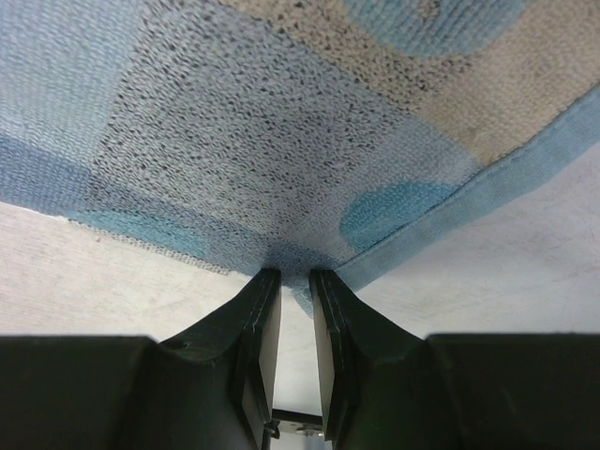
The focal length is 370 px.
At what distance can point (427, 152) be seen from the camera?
0.325 feet

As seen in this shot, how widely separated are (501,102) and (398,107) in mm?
24

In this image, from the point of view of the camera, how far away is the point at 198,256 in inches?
5.59

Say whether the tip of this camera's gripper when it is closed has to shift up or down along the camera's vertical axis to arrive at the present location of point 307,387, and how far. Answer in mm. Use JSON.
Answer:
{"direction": "down", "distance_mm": 115}

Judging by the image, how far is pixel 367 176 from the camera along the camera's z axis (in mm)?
106

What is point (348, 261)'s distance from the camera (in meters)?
0.140

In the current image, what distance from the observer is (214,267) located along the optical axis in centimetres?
14.9

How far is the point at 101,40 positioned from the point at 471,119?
0.284 ft

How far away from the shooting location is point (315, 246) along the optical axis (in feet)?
0.436

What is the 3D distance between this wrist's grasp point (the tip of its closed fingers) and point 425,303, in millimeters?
66

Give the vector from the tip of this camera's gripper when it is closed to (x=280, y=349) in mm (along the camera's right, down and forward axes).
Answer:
(-8, 58, 77)

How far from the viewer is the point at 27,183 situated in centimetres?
11.3

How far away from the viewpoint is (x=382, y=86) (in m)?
0.085

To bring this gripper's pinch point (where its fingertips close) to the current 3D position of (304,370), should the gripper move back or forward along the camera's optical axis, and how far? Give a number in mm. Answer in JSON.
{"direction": "forward", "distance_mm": 112}

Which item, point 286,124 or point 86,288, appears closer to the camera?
point 286,124

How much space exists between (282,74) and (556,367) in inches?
2.90

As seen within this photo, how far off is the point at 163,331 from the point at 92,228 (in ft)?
0.326

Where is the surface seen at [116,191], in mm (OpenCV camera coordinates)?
(-56, -10, 114)

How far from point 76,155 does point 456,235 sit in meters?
0.121

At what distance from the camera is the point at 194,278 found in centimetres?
15.8

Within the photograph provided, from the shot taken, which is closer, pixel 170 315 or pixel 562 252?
pixel 562 252

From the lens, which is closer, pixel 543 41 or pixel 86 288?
pixel 543 41

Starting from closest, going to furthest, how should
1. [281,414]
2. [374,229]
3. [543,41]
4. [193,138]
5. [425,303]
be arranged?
1. [543,41]
2. [193,138]
3. [374,229]
4. [425,303]
5. [281,414]

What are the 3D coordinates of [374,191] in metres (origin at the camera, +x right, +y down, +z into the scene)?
(0.023, -0.010, 0.111)

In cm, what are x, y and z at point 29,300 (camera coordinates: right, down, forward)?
(-13.5, 3.9, 18.3)

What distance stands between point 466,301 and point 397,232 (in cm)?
6.6

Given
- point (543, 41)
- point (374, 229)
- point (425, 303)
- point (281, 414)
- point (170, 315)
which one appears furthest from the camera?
point (281, 414)
